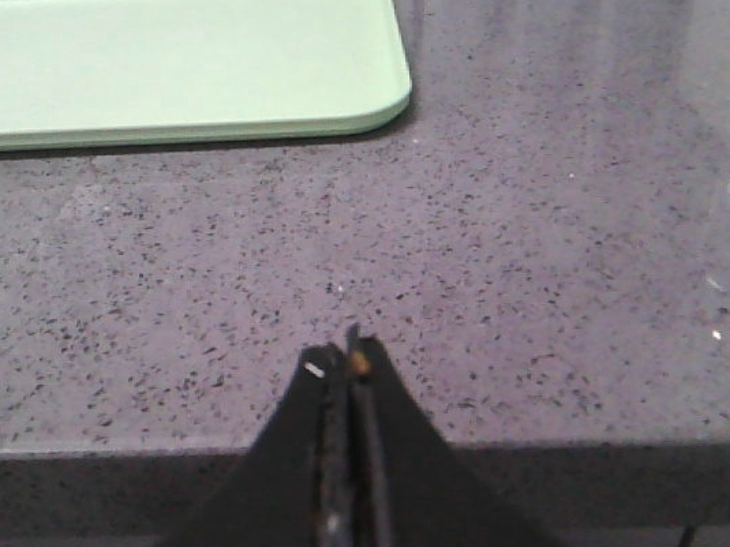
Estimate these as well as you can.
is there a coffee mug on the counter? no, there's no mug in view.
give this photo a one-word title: countertop
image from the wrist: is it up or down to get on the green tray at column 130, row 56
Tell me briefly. Up, in the image.
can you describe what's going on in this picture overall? a dark gripper reaches in from the bottom, over the front edge of a speckled stone-look countertop. a pale green, flat item with a rounded corner sits at the top left, and the rest of the surface is mostly bare.
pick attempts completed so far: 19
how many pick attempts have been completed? 19 pick attempts have been completed so far.
